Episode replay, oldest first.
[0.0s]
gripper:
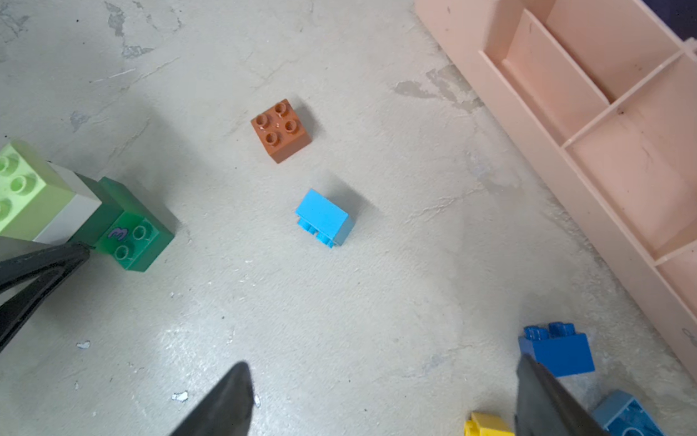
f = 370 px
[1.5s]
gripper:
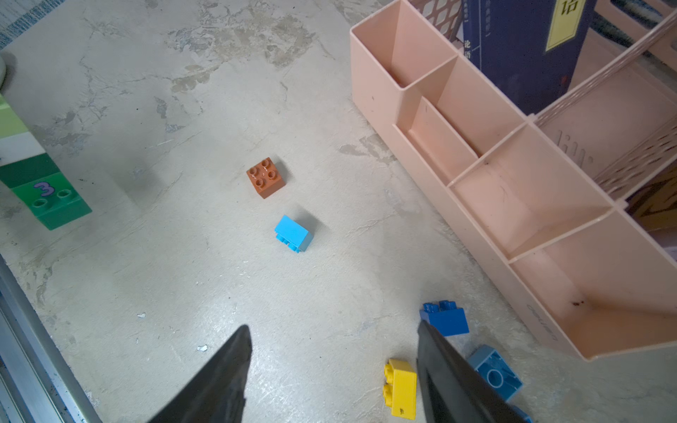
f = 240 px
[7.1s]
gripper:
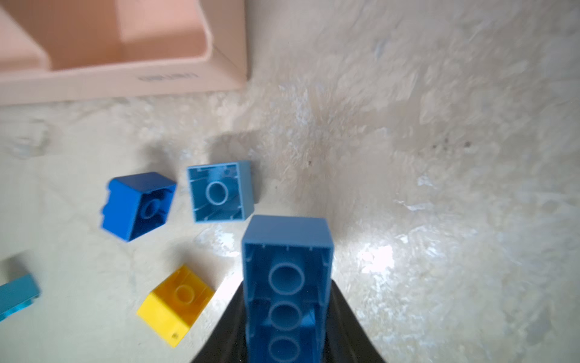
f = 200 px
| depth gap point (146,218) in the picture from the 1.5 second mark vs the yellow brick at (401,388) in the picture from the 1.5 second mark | 9cm |
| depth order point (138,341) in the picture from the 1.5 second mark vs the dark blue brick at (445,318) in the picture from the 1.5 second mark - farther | point (138,341) in the picture from the 1.5 second mark |
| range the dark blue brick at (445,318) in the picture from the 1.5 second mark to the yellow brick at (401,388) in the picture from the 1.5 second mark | 7cm |
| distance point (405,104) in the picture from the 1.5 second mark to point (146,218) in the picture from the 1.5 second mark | 32cm |
